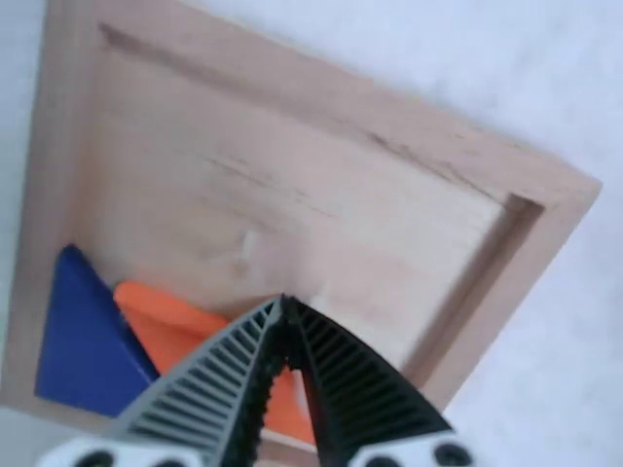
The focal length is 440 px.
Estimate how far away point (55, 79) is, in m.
0.095
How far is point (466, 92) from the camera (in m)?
0.096
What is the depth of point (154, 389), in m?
0.089
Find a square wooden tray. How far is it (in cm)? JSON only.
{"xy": [321, 195], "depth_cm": 10.6}
